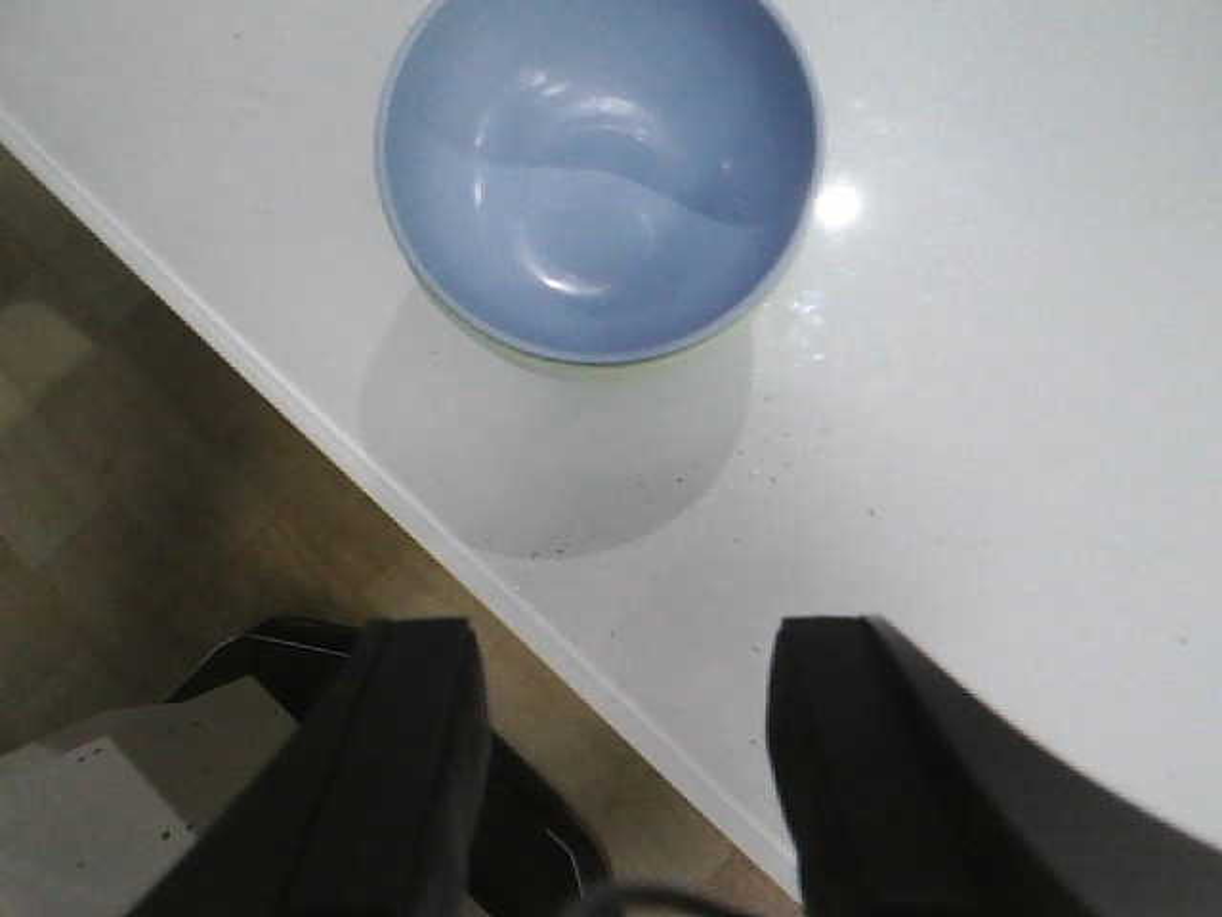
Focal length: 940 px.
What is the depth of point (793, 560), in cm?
32.0
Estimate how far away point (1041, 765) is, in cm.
8.0
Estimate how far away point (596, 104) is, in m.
0.34
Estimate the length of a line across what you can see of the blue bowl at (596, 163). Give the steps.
Physical size ≈ 13.2 cm
Edges: (379, 181), (810, 181)
Apparent size = 810 - 379 = 431 px
